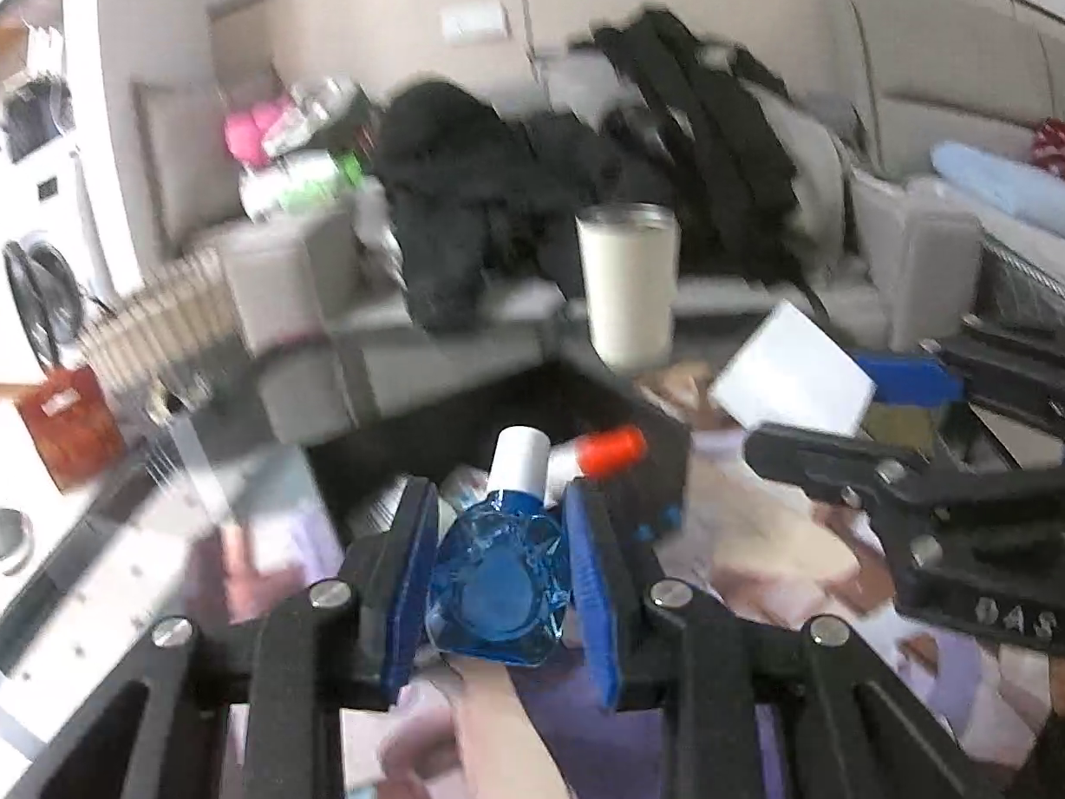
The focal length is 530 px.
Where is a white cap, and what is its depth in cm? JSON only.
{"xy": [520, 461], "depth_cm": 12.5}
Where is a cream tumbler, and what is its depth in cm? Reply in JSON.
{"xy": [628, 282], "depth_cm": 43.2}
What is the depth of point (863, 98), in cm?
106.4
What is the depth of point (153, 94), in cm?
112.7
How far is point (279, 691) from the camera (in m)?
0.056
